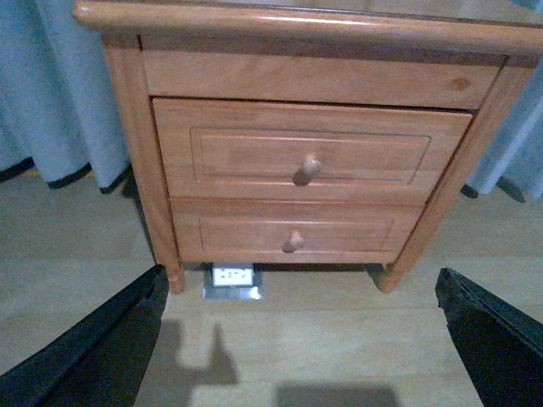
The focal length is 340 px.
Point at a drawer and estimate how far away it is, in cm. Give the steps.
Position in the image: (225, 148)
Edge pixels: (160, 147), (448, 158)
Size in the image = sqrt((448 - 160)^2 + (158 - 147)^2) = 288 px
Physical size: about 36.1 cm
Distance from the camera = focal length * physical size / size in the image = 340 * 36.1 / 288 = 42.6 cm
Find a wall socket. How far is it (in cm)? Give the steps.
Position in the image: (229, 275)
Edge pixels: (212, 275), (253, 275)
Size in the image = 253 - 212 = 41 px
Physical size: about 8.0 cm
Distance from the camera = focal length * physical size / size in the image = 340 * 8.0 / 41 = 66.3 cm
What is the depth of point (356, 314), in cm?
65.1
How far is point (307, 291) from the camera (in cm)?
68.1
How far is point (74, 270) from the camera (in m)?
0.679
